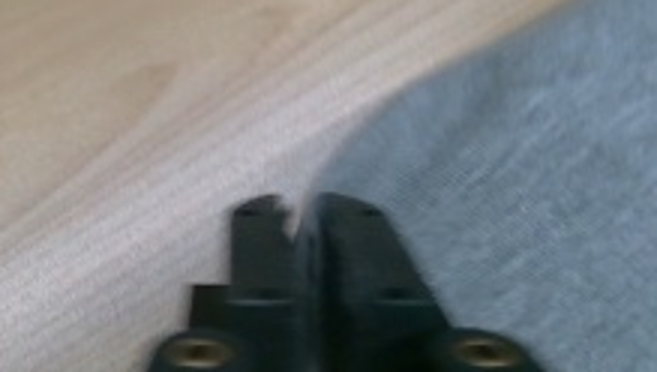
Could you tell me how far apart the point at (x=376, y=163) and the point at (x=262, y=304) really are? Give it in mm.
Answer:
roughly 75 millimetres
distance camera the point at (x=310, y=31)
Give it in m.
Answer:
roughly 0.173 metres
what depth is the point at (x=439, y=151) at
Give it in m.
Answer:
roughly 0.151 metres
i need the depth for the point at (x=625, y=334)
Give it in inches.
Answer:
roughly 5.1 inches
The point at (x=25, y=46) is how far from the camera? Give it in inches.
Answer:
roughly 6.2 inches
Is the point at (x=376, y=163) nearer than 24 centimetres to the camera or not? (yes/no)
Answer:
yes
